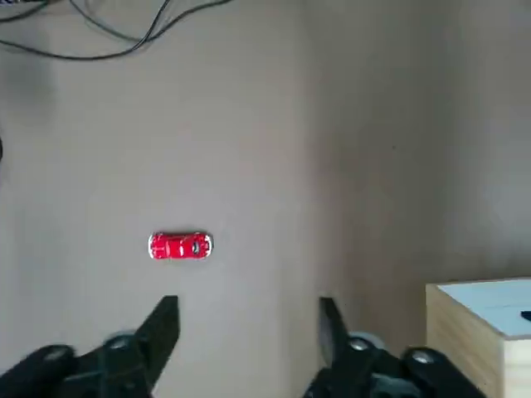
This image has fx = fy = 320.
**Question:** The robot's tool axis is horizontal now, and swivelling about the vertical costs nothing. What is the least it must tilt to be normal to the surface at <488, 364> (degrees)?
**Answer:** 1

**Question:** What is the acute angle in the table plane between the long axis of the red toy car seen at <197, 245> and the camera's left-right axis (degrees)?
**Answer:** 1

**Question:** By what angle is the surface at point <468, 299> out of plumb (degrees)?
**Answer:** 1

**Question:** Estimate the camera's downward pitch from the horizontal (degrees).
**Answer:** 85

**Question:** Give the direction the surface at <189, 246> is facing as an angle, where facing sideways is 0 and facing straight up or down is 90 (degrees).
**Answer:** 83

